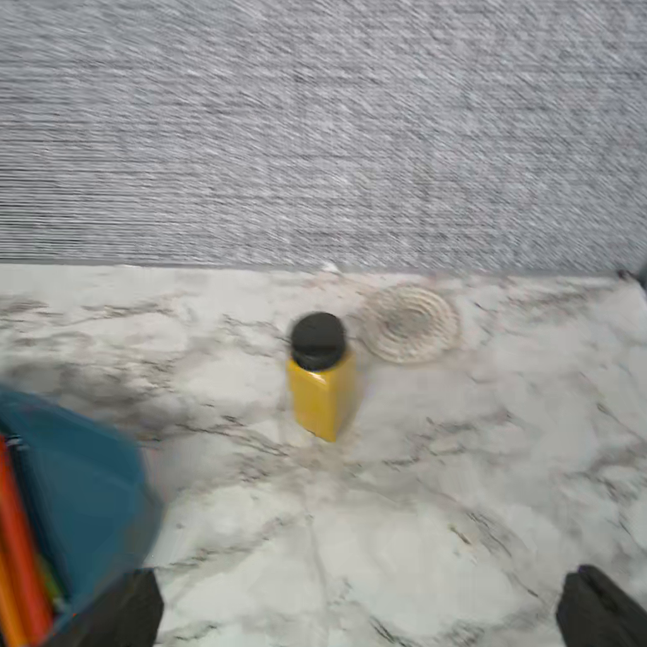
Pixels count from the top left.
<question>Should the TCP slide left or right to align with the hex keys at 29,567?</question>
<answer>Left</answer>
<question>Advance the TCP 80 mm along its approach direction: would it remain short of the hex keys at 29,567? (Y/N)</question>
<answer>Y</answer>
